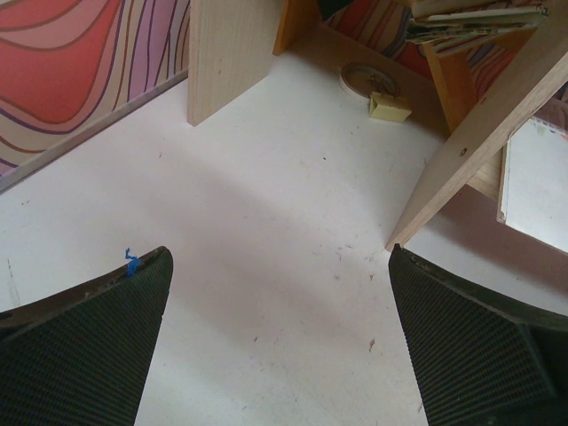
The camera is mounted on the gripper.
the small yellow block near <391, 108> lateral offset = 14.6 centimeters right.
depth to the small yellow block near <391, 108> = 46.2 centimeters.
